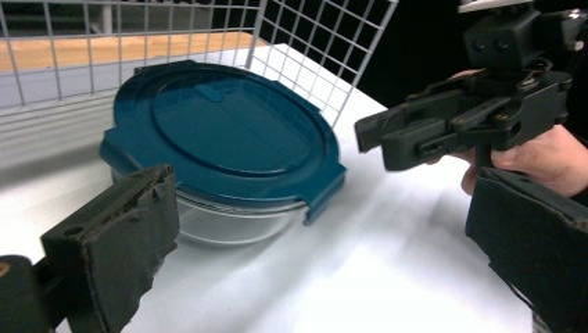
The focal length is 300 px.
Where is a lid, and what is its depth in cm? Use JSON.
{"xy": [208, 120], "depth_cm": 19.8}
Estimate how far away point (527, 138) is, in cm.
18.3
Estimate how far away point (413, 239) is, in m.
0.301
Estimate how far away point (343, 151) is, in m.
0.377
